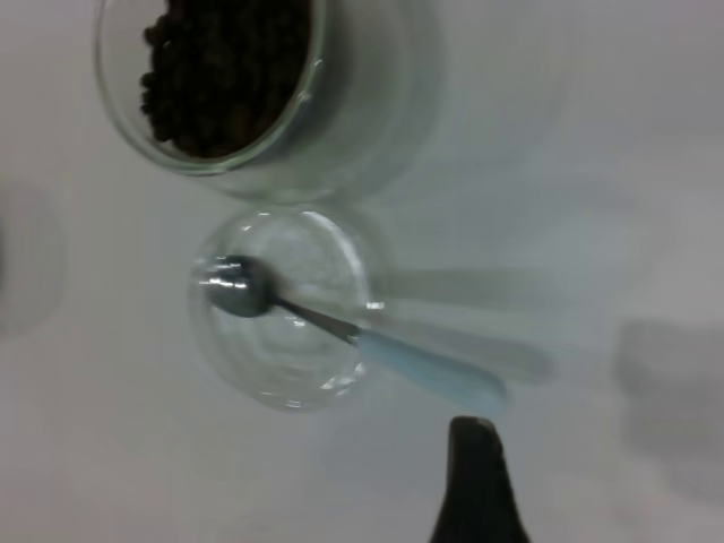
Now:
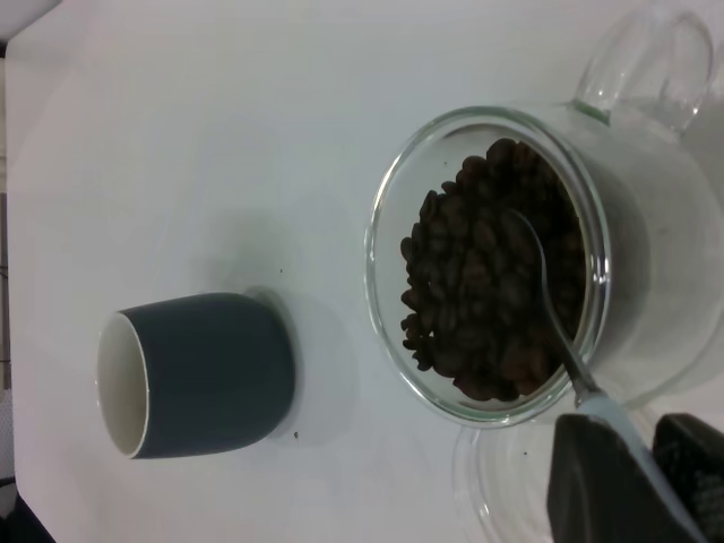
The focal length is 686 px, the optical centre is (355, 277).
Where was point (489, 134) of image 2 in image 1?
out of view
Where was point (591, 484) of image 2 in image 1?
on the gripper
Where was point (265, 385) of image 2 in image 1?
out of view
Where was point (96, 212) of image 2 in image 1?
out of view
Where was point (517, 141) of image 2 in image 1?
out of view
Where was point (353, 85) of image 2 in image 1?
out of view
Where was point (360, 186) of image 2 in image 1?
[82, 50]
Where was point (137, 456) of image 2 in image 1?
out of view
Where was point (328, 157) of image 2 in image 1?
[45, 24]
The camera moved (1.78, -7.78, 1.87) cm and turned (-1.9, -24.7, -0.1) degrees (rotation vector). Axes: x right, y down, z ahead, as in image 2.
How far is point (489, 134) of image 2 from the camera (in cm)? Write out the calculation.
In image 1: out of view, so can't triangulate
Depth by eye ≈ 19.4 cm
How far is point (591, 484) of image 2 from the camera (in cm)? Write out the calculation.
In image 1: it moves with the camera, so can't triangulate
Depth by eye ≈ 9.8 cm
